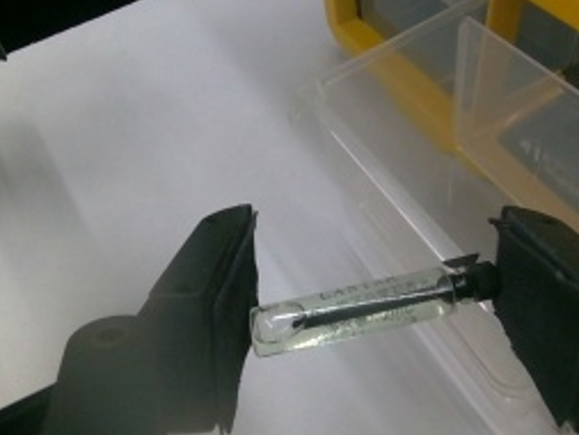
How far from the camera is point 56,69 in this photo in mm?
387

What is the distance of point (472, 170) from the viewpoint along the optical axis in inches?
10.18

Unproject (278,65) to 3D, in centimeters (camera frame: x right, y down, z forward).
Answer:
(-0.7, -10.4, 34.0)

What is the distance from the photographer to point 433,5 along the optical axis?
0.228 m

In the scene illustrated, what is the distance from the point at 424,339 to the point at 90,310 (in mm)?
167

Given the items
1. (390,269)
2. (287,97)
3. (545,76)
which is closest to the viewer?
(545,76)

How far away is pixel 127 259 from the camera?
276 millimetres

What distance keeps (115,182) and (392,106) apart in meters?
0.174

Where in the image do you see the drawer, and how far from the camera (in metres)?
(536,156), 0.191 metres

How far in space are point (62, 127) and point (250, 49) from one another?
13.8 centimetres

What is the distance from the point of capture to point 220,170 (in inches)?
11.71

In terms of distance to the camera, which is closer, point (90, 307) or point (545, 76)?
point (545, 76)

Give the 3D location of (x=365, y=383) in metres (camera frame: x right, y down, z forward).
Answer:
(0.033, 0.071, 0.213)

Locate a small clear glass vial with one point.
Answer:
[362,307]

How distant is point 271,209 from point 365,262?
0.062 meters

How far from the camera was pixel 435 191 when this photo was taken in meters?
0.258

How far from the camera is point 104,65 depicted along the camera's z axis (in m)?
0.379

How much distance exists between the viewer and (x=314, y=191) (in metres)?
0.276

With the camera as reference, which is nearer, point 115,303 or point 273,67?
point 115,303
